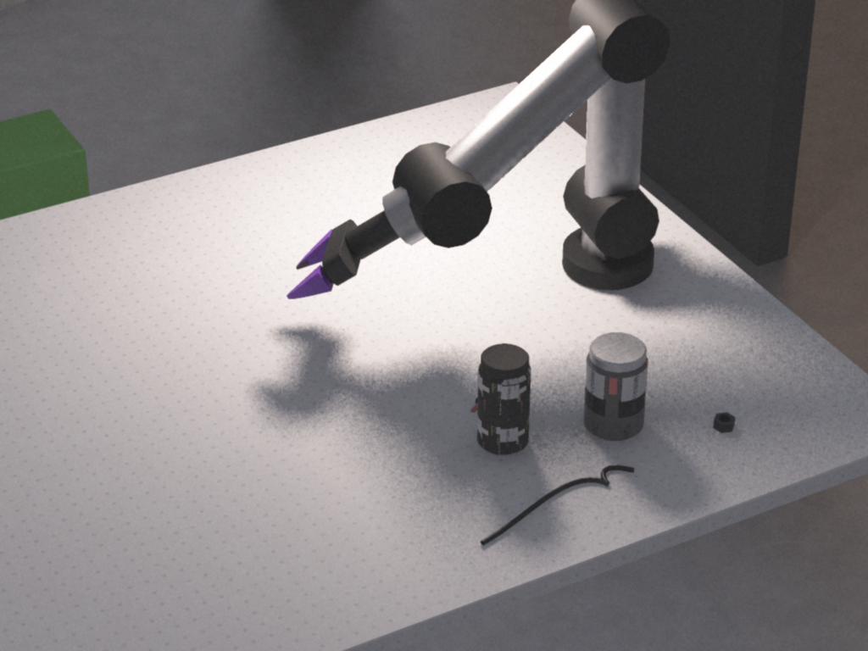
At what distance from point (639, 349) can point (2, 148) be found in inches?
88.26

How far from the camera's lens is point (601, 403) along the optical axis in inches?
115.32

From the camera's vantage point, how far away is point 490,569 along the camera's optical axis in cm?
275.6

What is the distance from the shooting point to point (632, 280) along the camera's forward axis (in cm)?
324.7

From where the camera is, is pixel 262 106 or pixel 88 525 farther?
pixel 262 106

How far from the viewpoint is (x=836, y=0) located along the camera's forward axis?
6.030 meters

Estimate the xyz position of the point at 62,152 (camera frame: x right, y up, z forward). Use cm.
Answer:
(-77.7, 36.2, 477.9)

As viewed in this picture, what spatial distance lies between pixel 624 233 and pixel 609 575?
109.8cm

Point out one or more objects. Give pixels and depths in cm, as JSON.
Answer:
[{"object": "nut", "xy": [724, 422], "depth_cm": 297.5}]

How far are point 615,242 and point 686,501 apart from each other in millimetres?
489

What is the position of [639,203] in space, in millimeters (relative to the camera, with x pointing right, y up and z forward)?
(287, 170, 3190)

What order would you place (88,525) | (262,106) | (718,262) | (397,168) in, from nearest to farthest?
(88,525)
(397,168)
(718,262)
(262,106)

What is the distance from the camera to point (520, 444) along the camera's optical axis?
2.930 m

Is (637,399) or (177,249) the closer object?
(637,399)

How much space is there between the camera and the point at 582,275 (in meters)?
3.249

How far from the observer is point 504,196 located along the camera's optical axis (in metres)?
3.460

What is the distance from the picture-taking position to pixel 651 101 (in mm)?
5176

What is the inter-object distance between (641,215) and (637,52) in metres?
0.262
